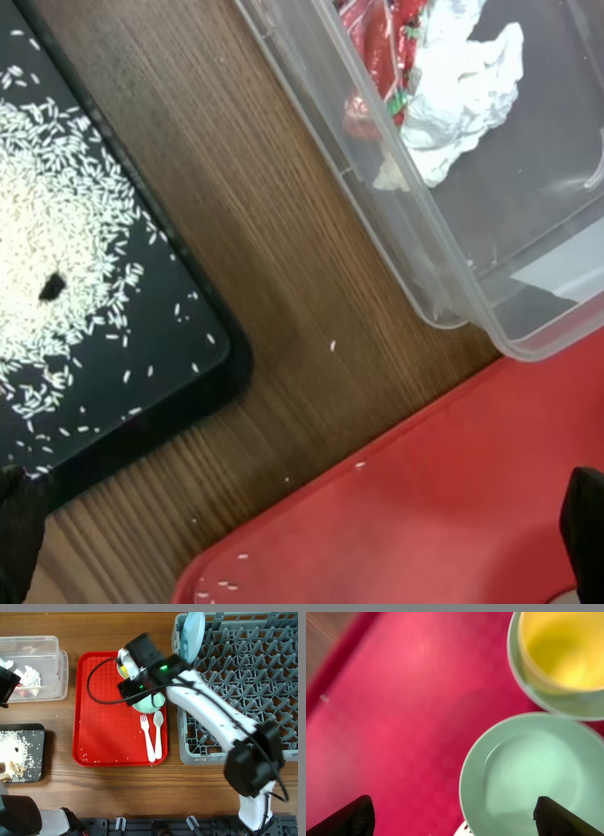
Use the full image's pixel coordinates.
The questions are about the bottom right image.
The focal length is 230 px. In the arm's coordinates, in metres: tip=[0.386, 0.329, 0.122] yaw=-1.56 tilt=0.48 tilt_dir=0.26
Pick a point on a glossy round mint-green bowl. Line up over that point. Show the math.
Glossy round mint-green bowl: pixel (541, 783)
Spot straight below the gripper: (469, 769)
Gap right in the image ~ 0.066 m
Gap up in the image ~ -0.018 m
Image right, in the arm's axes = (cos(yaw), sin(yaw)) = (cos(-1.56), sin(-1.56)) = (0.011, -1.000)
Image up, in the arm's axes = (-sin(yaw), cos(yaw)) = (1.000, 0.011)
Move = gap right * image right + gap up * image up = 0.066 * (0.011, -1.000) + (-0.018) * (1.000, 0.011) = (-0.017, -0.066) m
Target = tip + move = (0.386, 0.329) + (-0.017, -0.066) = (0.369, 0.263) m
Distance to move = sqrt((-0.017)**2 + (-0.066)**2) = 0.068 m
Lined up already (within 0.02 m)? 0.068 >= 0.02, so no
